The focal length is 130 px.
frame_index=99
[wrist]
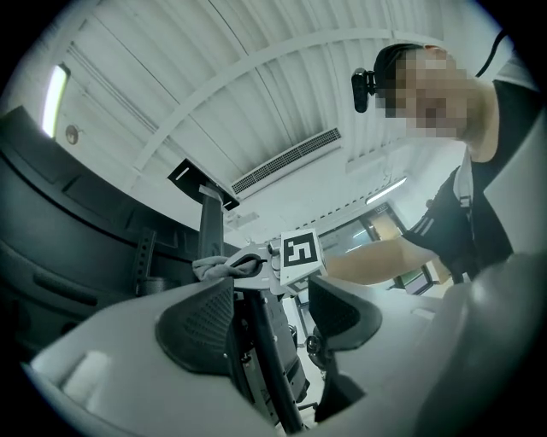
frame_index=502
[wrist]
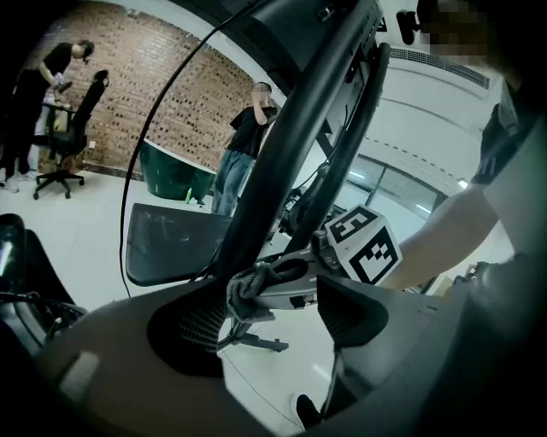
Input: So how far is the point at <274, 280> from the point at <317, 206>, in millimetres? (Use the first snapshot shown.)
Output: 2925
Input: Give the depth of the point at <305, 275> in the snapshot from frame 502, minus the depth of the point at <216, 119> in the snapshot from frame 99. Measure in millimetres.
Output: -906
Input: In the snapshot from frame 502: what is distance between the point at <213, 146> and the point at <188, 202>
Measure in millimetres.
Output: 1164
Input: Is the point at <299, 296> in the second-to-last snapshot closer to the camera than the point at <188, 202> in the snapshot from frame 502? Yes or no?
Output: No.
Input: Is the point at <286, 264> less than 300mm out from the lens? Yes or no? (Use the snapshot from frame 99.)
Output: Yes.
